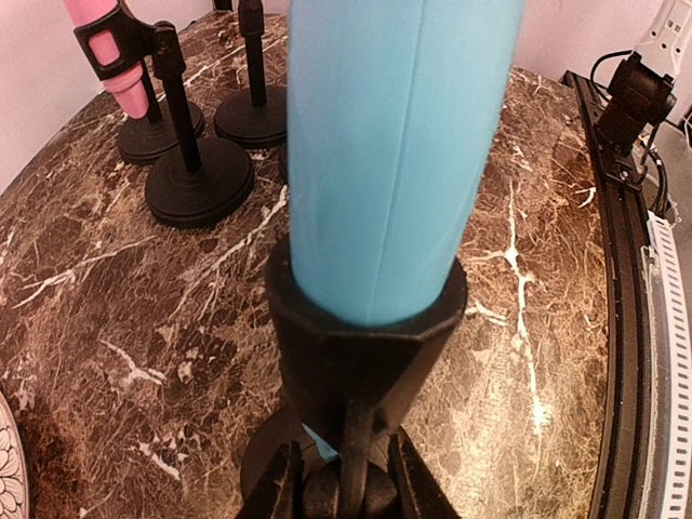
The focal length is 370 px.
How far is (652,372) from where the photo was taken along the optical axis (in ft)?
0.81

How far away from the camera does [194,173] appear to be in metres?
0.33

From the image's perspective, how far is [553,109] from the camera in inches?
17.90

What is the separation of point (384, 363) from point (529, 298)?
0.900ft

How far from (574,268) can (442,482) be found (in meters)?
0.23

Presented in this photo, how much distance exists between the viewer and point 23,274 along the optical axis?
11.11 inches

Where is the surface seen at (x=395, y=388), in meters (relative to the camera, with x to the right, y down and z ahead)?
(0.011, 0.025, 0.069)

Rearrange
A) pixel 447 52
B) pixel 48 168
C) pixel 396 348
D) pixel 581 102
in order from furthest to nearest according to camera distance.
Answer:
pixel 581 102 > pixel 48 168 > pixel 396 348 > pixel 447 52

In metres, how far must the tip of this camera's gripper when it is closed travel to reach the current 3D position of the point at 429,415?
0.17

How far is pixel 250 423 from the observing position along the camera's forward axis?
234 millimetres

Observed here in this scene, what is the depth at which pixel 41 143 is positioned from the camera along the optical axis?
1.313 ft

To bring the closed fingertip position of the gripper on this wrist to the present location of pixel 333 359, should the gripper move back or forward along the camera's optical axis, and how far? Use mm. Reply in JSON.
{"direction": "back", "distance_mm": 28}

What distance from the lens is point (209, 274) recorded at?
29.3 centimetres

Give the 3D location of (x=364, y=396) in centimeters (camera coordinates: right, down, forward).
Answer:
(0.5, 2.6, 6.9)

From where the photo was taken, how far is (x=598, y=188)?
371 mm

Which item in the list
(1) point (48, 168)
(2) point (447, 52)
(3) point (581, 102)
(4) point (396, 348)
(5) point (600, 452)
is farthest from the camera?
(3) point (581, 102)

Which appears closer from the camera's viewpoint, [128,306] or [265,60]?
[128,306]

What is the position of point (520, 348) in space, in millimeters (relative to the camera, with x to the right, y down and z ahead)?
(147, 70, 266)

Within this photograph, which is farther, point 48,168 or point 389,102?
point 48,168

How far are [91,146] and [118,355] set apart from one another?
287 millimetres

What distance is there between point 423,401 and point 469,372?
0.141 ft

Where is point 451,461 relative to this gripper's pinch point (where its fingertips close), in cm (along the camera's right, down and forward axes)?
(7.6, 8.3, 12.9)

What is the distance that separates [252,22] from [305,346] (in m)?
0.34

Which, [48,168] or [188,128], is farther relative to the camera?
[48,168]

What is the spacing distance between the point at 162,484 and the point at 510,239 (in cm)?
35.3

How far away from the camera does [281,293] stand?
0.220ft

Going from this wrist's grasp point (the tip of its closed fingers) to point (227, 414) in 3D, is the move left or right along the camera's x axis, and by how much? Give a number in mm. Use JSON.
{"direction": "left", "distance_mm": 78}
